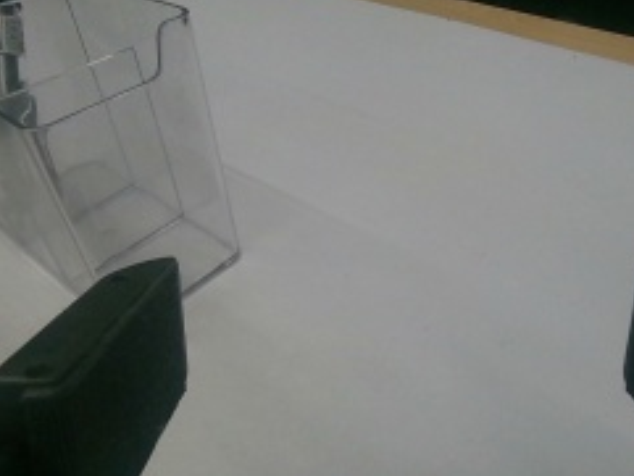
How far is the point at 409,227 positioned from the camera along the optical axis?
0.253 m

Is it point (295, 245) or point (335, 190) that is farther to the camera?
point (335, 190)

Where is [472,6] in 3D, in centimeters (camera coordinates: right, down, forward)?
(14.1, -20.9, 51.5)

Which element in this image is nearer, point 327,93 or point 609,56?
point 327,93

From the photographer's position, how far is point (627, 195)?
0.259m

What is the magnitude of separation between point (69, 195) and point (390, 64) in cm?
26.4

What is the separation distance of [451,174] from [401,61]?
5.46 inches

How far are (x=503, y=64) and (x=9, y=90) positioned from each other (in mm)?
289

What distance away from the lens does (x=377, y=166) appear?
0.959 feet

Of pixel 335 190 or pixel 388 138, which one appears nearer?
pixel 335 190

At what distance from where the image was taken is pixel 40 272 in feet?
0.816

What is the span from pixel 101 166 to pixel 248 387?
0.086 meters

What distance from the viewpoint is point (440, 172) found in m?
0.284

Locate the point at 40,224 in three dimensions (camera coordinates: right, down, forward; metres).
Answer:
(-0.099, -0.005, 0.210)

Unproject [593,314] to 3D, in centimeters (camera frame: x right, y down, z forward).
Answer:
(10.2, 2.8, 20.6)

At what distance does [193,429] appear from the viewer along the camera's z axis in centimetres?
18.3

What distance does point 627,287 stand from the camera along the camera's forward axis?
215mm

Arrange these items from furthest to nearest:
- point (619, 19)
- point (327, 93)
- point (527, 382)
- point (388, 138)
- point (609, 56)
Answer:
point (619, 19) > point (609, 56) > point (327, 93) > point (388, 138) > point (527, 382)

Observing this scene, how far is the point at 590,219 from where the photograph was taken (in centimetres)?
24.8

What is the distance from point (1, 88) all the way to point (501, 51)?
304mm

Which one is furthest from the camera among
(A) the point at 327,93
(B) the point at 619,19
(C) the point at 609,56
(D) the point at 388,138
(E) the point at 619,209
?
(B) the point at 619,19

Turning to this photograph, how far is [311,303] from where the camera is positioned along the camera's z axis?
222mm

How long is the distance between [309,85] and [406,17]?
0.133 metres
